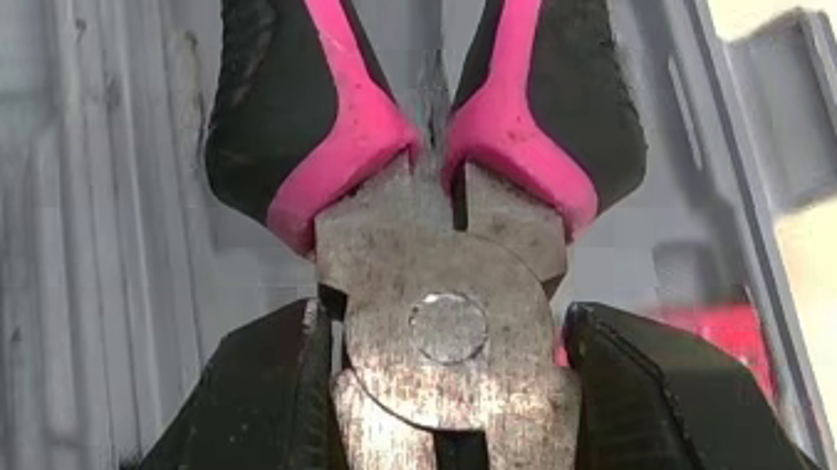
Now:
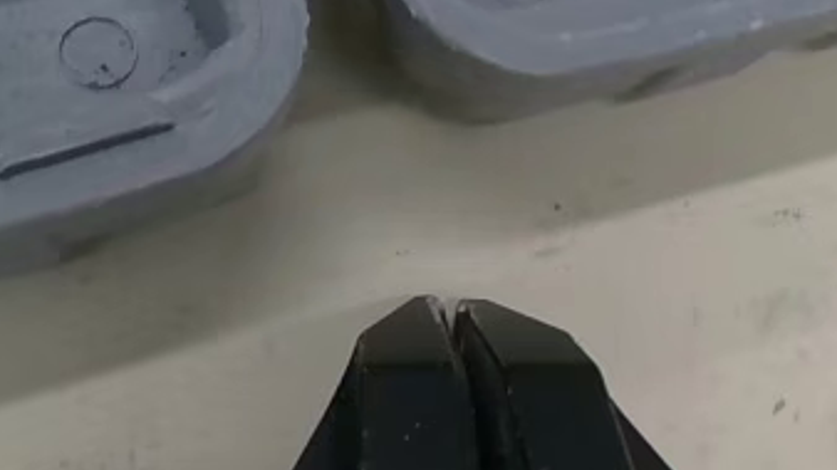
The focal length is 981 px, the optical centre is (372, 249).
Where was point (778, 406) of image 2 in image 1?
out of view
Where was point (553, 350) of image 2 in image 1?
on the gripper
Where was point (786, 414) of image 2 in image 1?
out of view
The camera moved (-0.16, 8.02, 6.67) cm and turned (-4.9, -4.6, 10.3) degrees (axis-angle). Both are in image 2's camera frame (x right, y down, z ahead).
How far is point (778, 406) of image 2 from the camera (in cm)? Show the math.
Same point in image 1: out of view, so can't triangulate
Estimated depth ≈ 10.9 cm
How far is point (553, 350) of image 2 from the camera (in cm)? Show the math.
Same point in image 1: it moves with the camera, so can't triangulate
Estimated depth ≈ 8.4 cm
